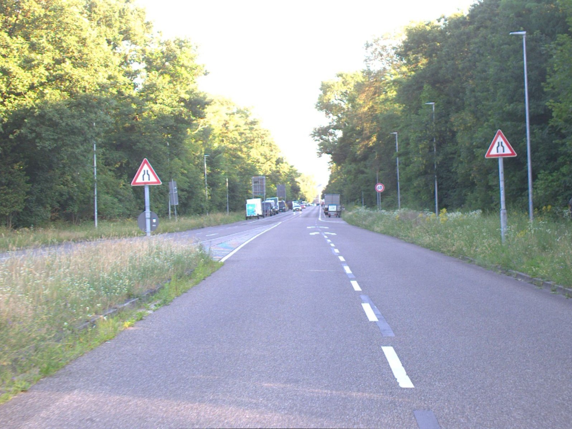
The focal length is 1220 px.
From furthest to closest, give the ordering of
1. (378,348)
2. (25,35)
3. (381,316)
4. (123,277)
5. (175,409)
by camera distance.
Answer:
(25,35), (123,277), (381,316), (378,348), (175,409)

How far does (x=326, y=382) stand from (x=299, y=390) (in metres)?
0.59

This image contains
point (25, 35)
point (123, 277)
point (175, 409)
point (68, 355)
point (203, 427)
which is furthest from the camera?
point (25, 35)

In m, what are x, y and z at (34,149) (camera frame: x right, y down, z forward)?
(-15.96, -4.09, 77.53)

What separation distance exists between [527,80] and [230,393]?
46.6 meters

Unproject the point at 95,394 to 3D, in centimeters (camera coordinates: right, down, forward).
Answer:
(-155, 145, 993)

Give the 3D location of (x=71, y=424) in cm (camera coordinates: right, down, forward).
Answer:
(-153, 148, 869)

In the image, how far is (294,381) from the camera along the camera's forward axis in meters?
10.7

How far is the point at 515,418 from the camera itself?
9038 millimetres

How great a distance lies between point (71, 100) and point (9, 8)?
662 centimetres

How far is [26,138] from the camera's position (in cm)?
7670

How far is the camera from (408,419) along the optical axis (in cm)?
893

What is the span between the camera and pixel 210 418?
8.79 metres

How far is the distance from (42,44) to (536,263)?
175 ft

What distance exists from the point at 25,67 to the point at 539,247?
48.4 meters

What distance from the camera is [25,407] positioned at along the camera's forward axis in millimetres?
9379

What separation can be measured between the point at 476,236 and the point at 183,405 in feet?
96.0

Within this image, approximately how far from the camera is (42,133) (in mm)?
72219

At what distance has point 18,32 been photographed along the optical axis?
77251 millimetres

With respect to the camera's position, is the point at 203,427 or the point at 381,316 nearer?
the point at 203,427

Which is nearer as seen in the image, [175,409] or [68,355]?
[175,409]

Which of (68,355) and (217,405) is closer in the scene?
(217,405)

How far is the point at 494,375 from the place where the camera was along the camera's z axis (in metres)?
11.3
